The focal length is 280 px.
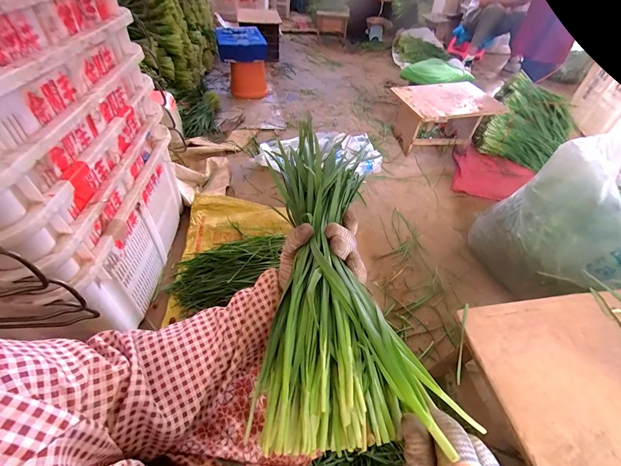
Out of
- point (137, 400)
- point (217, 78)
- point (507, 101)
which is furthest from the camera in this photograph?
point (217, 78)

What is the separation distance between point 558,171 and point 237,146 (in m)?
1.392

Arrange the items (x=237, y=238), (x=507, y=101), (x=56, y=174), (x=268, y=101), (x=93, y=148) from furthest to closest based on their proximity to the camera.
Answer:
(x=268, y=101)
(x=507, y=101)
(x=237, y=238)
(x=93, y=148)
(x=56, y=174)

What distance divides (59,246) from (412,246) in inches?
42.84

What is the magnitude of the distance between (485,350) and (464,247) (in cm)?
75.3

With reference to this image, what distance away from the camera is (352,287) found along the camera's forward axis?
0.266 metres

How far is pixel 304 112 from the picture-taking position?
1.974 meters

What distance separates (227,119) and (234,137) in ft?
0.802

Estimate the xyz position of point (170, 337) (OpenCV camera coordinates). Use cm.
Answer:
(-14.9, 11.1, 30.2)

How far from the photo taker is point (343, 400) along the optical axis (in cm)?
20.8

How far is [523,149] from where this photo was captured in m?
1.599

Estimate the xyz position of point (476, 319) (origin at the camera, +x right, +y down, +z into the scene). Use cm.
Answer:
(32.1, 16.6, 54.8)

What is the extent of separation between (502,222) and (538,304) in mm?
522

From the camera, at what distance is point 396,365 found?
207 mm

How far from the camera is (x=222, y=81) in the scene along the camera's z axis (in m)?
2.304

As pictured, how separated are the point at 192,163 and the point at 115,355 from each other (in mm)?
1292

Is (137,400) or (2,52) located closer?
(137,400)

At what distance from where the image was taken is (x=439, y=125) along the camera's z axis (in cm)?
187.9

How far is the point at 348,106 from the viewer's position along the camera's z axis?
2121mm

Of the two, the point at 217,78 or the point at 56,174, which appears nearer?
the point at 56,174

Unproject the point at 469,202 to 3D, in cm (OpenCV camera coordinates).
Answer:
(78.1, -14.8, 139.3)

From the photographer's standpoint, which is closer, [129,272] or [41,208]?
[41,208]

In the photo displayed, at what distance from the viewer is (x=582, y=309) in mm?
576
